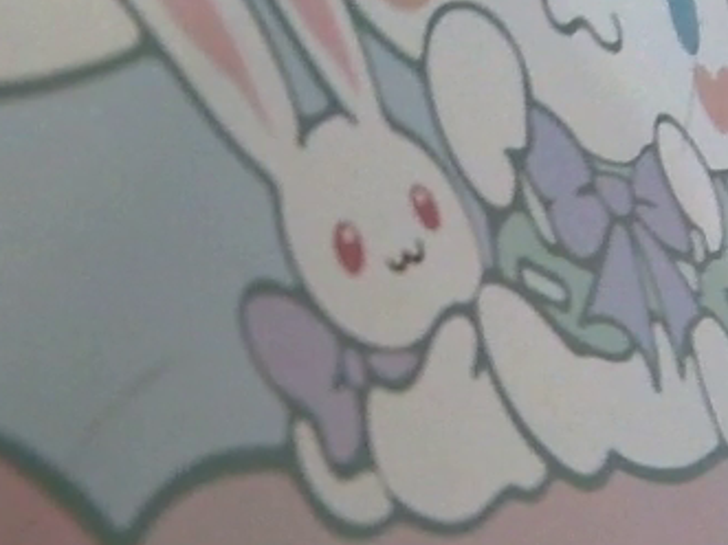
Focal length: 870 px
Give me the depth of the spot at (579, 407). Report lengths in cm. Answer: 6 centimeters
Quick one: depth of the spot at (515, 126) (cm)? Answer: 6 centimeters
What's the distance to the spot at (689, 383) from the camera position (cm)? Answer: 7 centimeters
